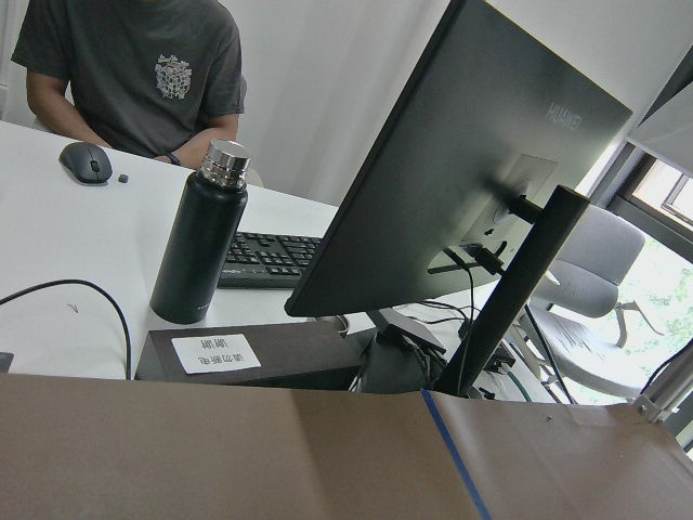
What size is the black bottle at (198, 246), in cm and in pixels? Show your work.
True size ≈ 23.1 cm
Endpoints: (175, 322), (231, 142)
Size in pixels = sqrt((231 - 175)^2 + (322 - 142)^2) = 189 px
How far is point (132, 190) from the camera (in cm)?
85.1
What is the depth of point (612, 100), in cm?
65.3
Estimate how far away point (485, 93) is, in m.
0.434
